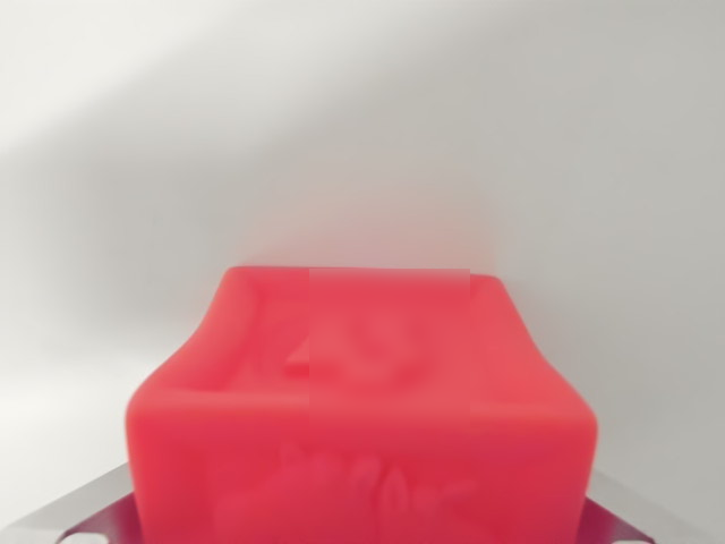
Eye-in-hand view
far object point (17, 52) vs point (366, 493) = point (17, 52)
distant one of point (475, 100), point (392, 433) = point (475, 100)
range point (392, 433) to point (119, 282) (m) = 0.072
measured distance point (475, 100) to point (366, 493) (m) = 0.070
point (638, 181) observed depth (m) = 0.109
